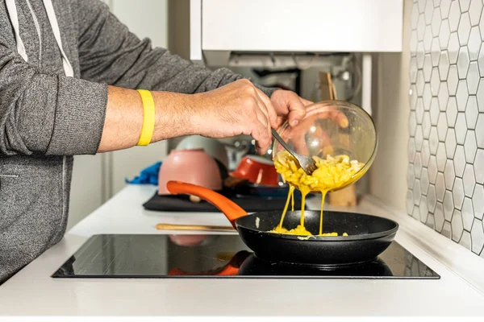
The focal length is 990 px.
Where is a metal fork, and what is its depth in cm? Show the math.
Pixel: (300, 158)
Opposite edges: (272, 132), (314, 171)
Size in pixels = √((314 − 272)² + (171 − 132)²) = 57 px
Actual size ≈ 9.1 cm
Distance from the camera = focal length × actual size ÷ size in pixels = 990 × 9.1 ÷ 57 = 158.1 cm
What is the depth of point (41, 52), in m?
1.667
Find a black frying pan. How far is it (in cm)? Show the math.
Pixel: (303, 245)
Opposite edges: (168, 189), (385, 247)
Size in pixels = √((385 − 168)² + (247 − 189)²) = 225 px
Actual size ≈ 33.8 cm
Distance from the camera = focal length × actual size ÷ size in pixels = 990 × 33.8 ÷ 225 = 148.7 cm
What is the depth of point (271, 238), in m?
1.473
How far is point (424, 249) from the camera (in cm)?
166.1
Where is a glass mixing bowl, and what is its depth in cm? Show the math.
Pixel: (333, 134)
Opposite edges: (278, 129), (377, 138)
Size in pixels = √((377 − 278)² + (138 − 129)²) = 99 px
Actual size ≈ 16.6 cm
Distance from the camera = focal length × actual size ÷ size in pixels = 990 × 16.6 ÷ 99 = 166.0 cm
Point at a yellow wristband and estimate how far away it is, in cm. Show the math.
Pixel: (147, 117)
Opposite edges: (146, 145), (147, 90)
Size in pixels = √((147 − 146)² + (145 − 90)²) = 55 px
Actual size ≈ 8.0 cm
Distance from the camera = focal length × actual size ÷ size in pixels = 990 × 8.0 ÷ 55 = 144.0 cm
